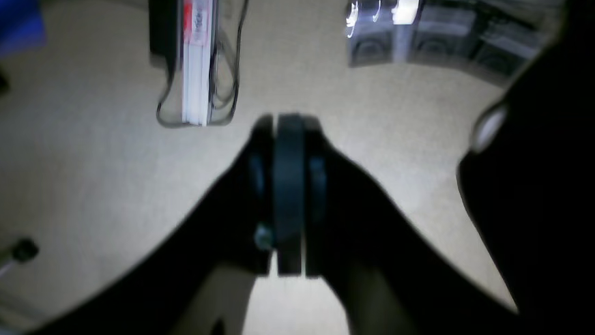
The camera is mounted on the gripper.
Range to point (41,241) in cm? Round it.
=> Point (41,241) appears at a camera distance of 121 cm.
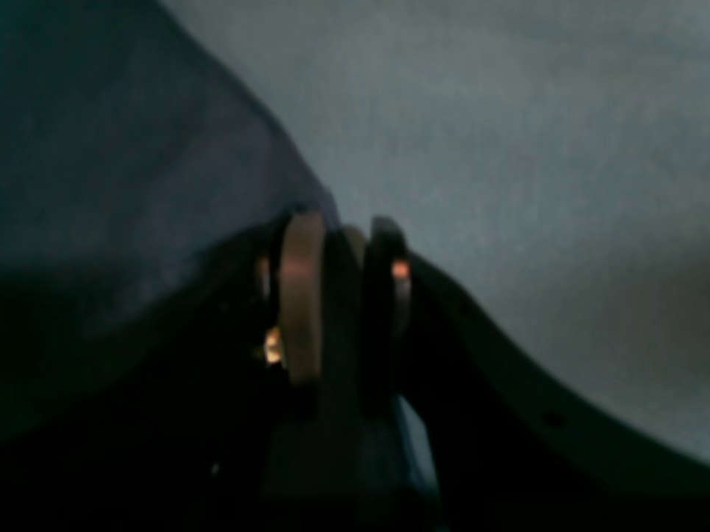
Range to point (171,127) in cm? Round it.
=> Point (171,127) appears at a camera distance of 11 cm.
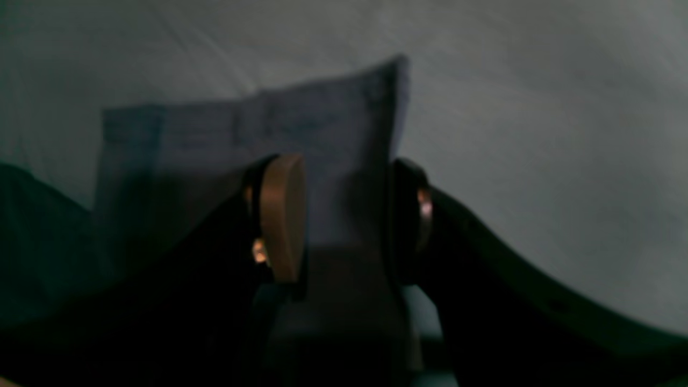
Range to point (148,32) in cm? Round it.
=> Point (148,32) appears at a camera distance of 18 cm.
